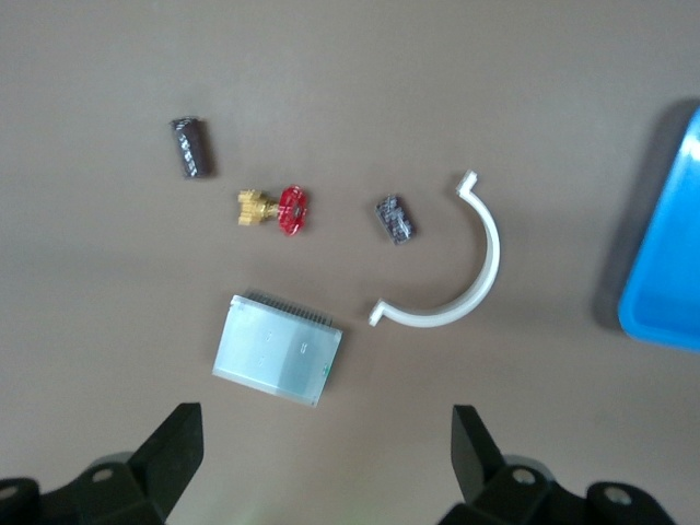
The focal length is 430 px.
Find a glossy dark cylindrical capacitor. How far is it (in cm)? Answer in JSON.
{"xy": [188, 128], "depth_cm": 44.7}
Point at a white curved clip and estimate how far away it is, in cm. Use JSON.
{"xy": [467, 301], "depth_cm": 48.4}
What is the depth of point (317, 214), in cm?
48.1
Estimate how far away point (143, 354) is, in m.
0.535
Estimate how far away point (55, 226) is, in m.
0.497
